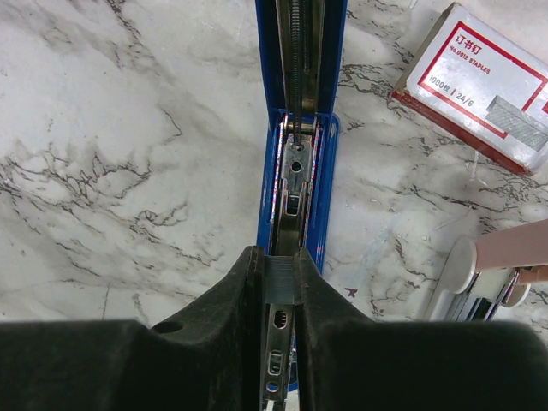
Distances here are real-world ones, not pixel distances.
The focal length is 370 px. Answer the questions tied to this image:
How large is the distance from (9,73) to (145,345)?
20.7cm

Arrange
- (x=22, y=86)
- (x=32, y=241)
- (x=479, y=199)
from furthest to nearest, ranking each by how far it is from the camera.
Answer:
(x=32, y=241) > (x=22, y=86) > (x=479, y=199)

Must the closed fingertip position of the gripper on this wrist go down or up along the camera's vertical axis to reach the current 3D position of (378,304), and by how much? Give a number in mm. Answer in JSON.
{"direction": "down", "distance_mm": 32}

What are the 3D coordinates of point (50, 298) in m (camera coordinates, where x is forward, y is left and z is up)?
(0.222, 0.130, -0.054)

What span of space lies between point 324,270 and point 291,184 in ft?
0.195

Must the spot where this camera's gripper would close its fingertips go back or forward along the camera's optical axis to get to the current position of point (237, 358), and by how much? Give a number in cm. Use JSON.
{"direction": "back", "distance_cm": 7.7}

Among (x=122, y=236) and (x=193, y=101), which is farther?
(x=122, y=236)

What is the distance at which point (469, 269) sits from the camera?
15.3cm

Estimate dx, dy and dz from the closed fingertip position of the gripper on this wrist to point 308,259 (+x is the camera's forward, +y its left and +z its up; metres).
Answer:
(-0.024, -0.009, 0.002)

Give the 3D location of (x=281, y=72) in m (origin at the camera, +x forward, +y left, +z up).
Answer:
(0.121, -0.003, 0.043)

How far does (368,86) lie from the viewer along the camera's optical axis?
16.4 cm

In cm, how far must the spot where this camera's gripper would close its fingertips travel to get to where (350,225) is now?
4.9

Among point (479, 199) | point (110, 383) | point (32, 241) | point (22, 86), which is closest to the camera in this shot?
point (110, 383)

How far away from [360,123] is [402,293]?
0.291 ft

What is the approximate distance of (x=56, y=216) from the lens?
206 millimetres

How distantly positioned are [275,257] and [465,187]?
94 millimetres

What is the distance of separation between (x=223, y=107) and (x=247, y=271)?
0.306 ft

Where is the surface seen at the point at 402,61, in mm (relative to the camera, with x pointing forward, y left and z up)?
(159, -56, 63)

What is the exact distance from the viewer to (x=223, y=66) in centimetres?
17.2

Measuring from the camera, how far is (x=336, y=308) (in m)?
0.085

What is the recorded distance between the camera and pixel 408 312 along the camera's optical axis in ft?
0.622

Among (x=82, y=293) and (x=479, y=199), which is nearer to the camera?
(x=479, y=199)

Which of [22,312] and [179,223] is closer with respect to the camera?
[179,223]

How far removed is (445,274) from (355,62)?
0.109 meters

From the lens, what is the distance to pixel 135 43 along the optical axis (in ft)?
0.575

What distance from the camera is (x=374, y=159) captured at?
172 mm

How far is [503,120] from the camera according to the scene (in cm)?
14.4
